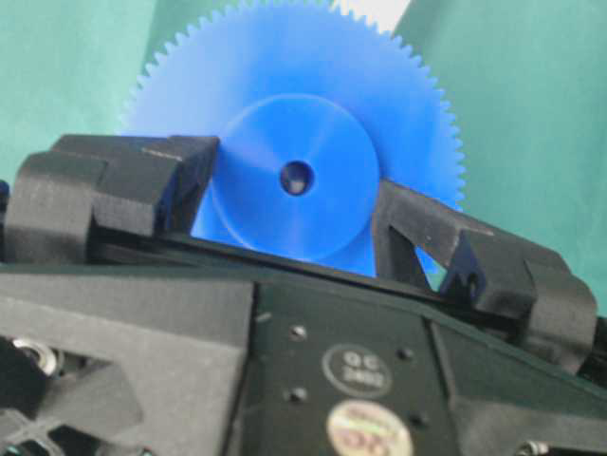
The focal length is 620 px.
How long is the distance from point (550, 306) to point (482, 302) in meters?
0.012

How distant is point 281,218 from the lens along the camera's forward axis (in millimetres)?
174

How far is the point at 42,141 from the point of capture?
286 mm

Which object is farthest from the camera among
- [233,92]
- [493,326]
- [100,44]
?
[100,44]

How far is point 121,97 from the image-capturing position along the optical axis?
0.287 m

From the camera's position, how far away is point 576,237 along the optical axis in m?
0.312

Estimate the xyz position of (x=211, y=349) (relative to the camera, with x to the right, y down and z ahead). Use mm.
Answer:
(-12, 15, 80)

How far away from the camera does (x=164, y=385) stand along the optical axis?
0.081 m

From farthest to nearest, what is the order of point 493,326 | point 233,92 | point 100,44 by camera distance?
point 100,44, point 233,92, point 493,326

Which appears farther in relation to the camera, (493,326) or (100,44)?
(100,44)

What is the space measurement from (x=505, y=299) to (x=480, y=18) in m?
0.223

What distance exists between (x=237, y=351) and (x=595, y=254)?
11.13 inches

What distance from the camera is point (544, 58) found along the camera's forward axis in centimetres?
30.2

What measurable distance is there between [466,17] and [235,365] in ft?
0.870

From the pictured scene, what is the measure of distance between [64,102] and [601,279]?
10.95 inches

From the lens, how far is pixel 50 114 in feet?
0.936

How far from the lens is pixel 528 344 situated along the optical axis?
0.371ft

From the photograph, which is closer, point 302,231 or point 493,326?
point 493,326

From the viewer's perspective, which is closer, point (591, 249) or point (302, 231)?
point (302, 231)

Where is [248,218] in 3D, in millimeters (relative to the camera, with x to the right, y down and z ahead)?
(-15, -5, 178)

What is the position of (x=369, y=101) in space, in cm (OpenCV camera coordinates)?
(1.9, -3.7, 17.0)

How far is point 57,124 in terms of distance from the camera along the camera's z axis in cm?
28.6

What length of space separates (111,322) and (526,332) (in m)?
0.074
